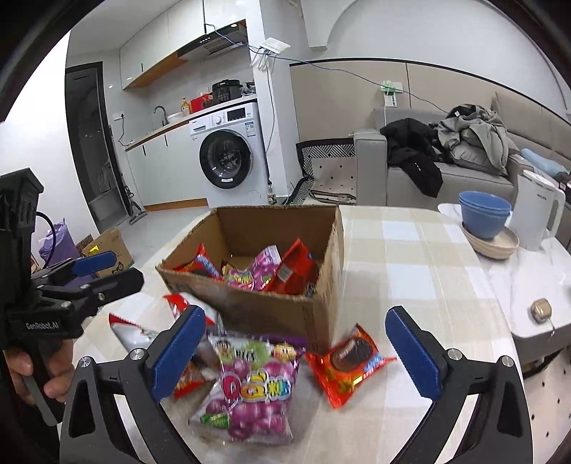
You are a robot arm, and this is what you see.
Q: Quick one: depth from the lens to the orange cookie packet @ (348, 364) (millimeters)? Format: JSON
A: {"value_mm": 179}
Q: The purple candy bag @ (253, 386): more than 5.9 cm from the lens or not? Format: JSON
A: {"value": true}
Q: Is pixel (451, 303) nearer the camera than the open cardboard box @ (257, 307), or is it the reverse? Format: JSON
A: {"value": "open cardboard box @ (257, 307)"}
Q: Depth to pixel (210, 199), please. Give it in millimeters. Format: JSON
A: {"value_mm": 2050}
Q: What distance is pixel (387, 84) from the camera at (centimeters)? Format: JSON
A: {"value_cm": 152.0}
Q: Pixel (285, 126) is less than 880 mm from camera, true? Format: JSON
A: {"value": false}
